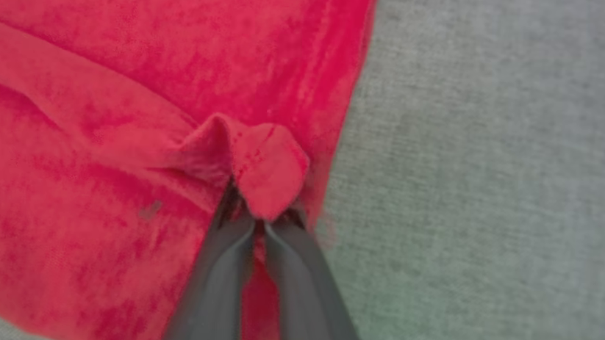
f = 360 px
[request] Depth reading at pixel (100, 269) in centimeters?
[reply] ~9.5 cm
[request] Is the camera more than 20 cm away from pixel (137, 250)?
[reply] No
[request] please estimate depth for pixel (234, 19)
(in centimeters)
[reply] ~10.2 cm
[request] How far apart, point to point, are pixel (375, 98) and pixel (473, 156) in centimeters?
[reply] ~3.1 cm
[request] Tell me the distance between pixel (78, 16) and pixel (234, 19). (in centimeters)
[reply] ~4.8 cm
[request] How far does the camera sit from pixel (516, 170) in centimeters?
[reply] ~10.8 cm
